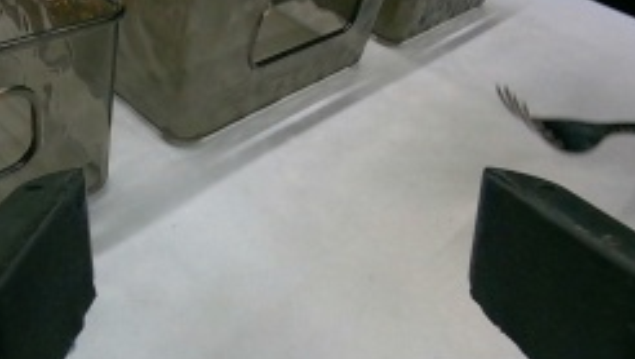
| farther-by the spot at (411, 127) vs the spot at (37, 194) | 22 cm. |
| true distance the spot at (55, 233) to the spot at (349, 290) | 14 cm. |
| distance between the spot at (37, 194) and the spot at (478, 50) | 36 cm. |
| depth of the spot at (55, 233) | 8 cm. |
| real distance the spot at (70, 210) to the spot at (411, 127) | 24 cm. |
